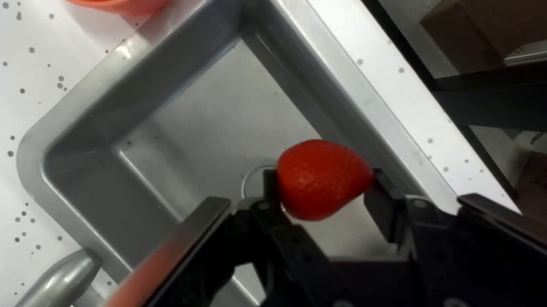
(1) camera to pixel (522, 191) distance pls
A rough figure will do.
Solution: Approximately 0.73 m
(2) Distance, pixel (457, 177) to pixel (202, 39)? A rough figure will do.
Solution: Approximately 0.17 m
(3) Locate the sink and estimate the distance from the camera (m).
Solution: (222, 111), 0.23 m
